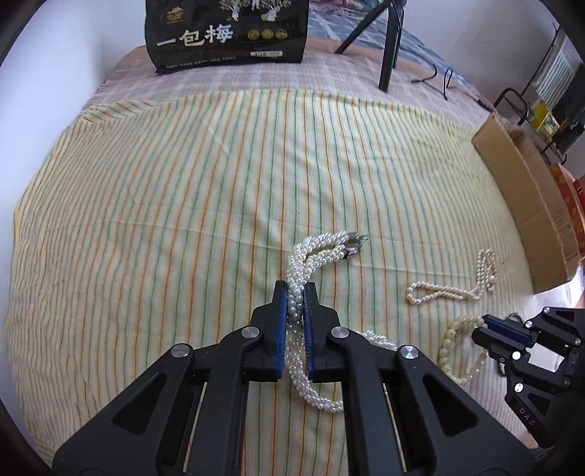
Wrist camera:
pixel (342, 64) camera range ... 29 centimetres
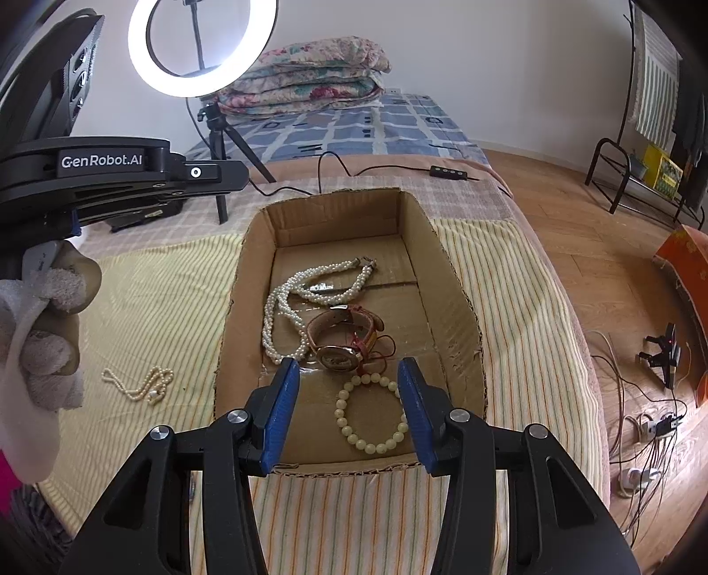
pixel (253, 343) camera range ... 22 centimetres
